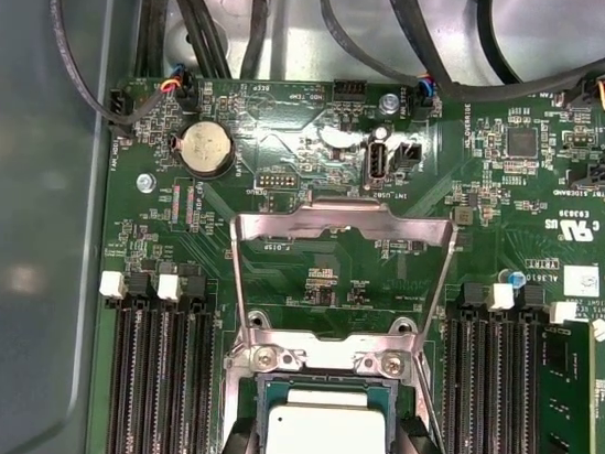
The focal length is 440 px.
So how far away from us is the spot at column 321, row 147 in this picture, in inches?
6.8
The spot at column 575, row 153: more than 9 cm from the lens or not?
yes
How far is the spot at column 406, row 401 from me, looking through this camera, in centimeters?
15.9
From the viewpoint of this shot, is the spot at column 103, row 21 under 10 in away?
yes
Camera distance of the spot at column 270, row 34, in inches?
7.7
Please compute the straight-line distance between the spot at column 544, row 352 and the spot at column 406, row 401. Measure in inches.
2.0
